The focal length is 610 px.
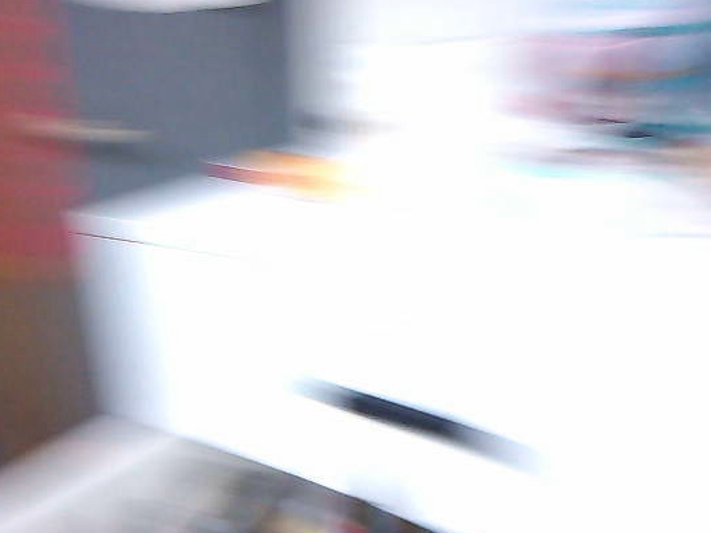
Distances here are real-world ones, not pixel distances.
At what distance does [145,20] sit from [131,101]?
0.12 meters

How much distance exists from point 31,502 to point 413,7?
724 mm

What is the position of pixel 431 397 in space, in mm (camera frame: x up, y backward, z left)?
(-87, -405, -51)

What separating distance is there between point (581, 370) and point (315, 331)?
0.604 ft

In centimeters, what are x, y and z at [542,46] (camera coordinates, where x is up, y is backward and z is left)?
(26.7, -72.5, -22.7)

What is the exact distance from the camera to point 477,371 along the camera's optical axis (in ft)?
1.25

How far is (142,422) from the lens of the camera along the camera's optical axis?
59.5cm

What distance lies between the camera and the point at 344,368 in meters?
0.44

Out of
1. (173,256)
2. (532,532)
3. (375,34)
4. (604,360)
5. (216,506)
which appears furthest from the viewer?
(375,34)

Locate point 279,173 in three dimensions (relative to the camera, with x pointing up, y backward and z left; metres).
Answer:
(0.080, -0.522, 0.065)

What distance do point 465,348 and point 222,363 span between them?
0.22m

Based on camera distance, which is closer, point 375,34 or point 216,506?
point 216,506

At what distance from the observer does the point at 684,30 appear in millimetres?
623

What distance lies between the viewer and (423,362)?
39.9 centimetres

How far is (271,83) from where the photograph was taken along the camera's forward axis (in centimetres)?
104.7

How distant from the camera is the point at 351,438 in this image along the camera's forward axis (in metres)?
0.46

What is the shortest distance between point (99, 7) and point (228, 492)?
688 mm

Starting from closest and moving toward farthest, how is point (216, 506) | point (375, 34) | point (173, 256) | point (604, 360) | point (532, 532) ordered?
1. point (604, 360)
2. point (532, 532)
3. point (173, 256)
4. point (216, 506)
5. point (375, 34)

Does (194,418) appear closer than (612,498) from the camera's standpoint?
No

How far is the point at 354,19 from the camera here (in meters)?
0.89

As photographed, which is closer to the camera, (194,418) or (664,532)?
(664,532)

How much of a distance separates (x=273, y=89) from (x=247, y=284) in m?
0.68

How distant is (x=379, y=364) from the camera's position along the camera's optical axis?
0.42m
